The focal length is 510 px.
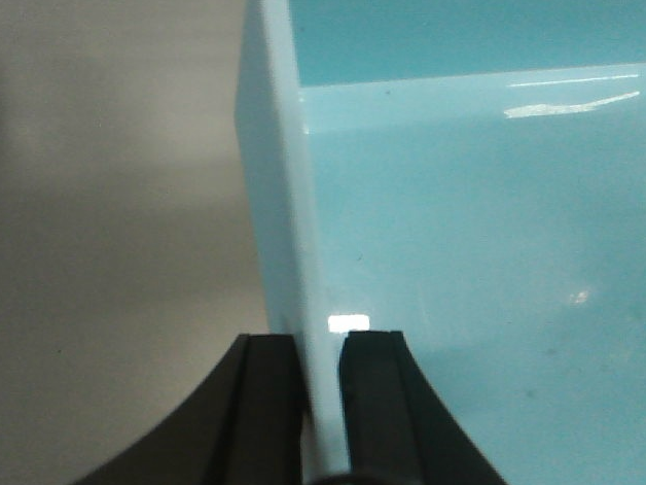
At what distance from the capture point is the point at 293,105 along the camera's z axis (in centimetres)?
9.1

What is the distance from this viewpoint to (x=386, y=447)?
7.2cm

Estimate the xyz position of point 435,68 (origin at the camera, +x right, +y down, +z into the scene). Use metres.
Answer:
(0.041, -0.064, 0.186)

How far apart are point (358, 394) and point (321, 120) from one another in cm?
13.0

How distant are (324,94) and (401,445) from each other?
143mm

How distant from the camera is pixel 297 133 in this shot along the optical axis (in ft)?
0.301

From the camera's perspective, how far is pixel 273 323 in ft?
0.488

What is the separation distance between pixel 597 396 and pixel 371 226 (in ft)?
0.356

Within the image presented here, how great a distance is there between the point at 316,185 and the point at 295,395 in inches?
4.46

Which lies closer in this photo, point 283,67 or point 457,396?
point 283,67

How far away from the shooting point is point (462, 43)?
0.584ft

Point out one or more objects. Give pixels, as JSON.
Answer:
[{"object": "pale blue bin", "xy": [467, 264]}]

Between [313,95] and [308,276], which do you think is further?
[313,95]

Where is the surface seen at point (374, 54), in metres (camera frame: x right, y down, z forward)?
(0.017, -0.063, 0.169)

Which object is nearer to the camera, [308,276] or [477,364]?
[308,276]

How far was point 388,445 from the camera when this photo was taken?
0.073m

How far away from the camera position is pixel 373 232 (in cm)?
18.1

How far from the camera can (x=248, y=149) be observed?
16.6 centimetres
